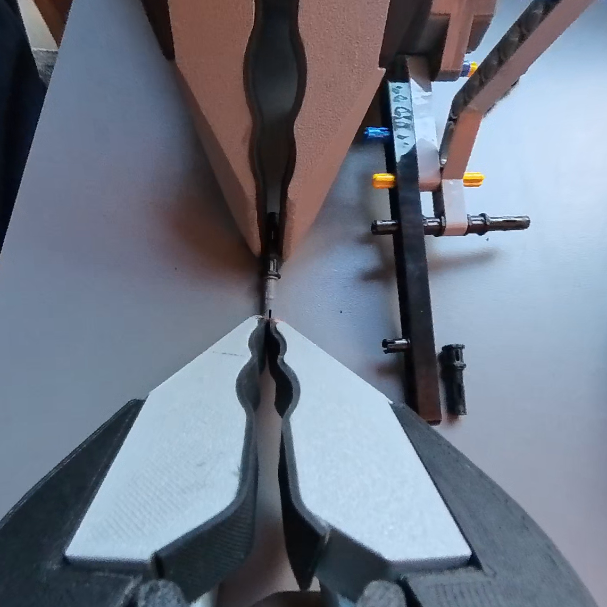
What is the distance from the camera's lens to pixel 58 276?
0.519ft

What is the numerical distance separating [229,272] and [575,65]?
16.9 cm

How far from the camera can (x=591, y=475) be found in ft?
0.464

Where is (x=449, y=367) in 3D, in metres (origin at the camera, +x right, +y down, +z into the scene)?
(0.049, 0.023, 0.148)

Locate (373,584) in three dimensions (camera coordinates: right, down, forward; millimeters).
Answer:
(10, 40, 56)

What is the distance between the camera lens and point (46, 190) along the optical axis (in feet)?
0.562

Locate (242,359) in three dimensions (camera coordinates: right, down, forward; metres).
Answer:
(-0.016, 0.015, 0.108)

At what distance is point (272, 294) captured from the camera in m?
0.157

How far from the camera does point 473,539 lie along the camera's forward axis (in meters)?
0.065

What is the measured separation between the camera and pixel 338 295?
16.1cm

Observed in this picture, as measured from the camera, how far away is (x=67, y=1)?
965 millimetres

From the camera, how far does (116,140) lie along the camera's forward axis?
7.14 inches

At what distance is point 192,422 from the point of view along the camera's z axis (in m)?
0.085
